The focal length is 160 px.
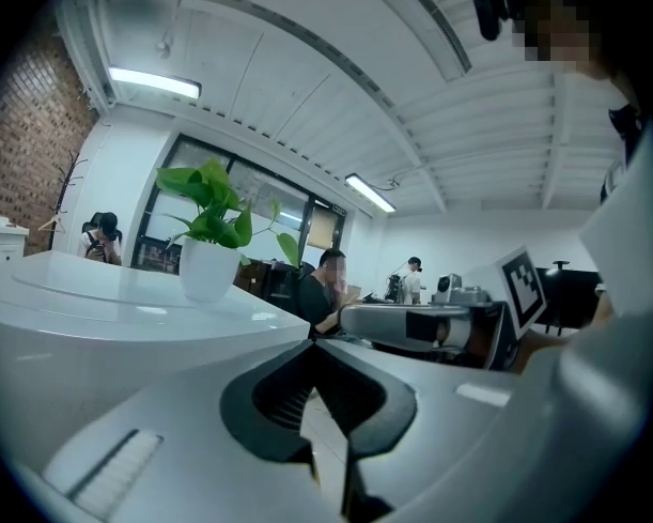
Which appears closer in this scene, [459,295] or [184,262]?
[459,295]

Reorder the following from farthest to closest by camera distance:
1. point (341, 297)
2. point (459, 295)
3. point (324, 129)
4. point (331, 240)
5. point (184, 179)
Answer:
point (331, 240) → point (324, 129) → point (341, 297) → point (184, 179) → point (459, 295)

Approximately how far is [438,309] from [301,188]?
317.4cm

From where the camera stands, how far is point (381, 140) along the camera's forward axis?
1756 mm

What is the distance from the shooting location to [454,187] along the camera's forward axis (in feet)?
7.043

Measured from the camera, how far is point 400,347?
10.8 cm

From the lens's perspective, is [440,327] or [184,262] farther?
[184,262]

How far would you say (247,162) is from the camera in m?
2.208

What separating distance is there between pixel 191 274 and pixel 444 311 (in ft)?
0.926

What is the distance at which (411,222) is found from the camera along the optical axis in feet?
10.192

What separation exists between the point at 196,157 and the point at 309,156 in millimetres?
1746

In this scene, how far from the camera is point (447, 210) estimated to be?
8.487 ft

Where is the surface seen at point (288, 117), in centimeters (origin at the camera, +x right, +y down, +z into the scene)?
(-45.7, -181.3, 159.8)

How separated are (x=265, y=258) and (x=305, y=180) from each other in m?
1.532

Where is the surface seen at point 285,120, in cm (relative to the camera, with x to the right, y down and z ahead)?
(-49.7, -181.9, 165.4)

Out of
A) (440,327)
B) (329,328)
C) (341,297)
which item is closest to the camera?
(440,327)

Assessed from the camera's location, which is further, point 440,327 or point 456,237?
point 456,237

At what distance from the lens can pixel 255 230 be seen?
2.450m

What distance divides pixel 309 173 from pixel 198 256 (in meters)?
2.751

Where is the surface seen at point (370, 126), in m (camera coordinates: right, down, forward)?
(0.540, -1.608, 1.587)

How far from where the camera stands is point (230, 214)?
2.192 meters

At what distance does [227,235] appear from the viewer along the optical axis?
0.202 m

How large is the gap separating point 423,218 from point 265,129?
3.151m
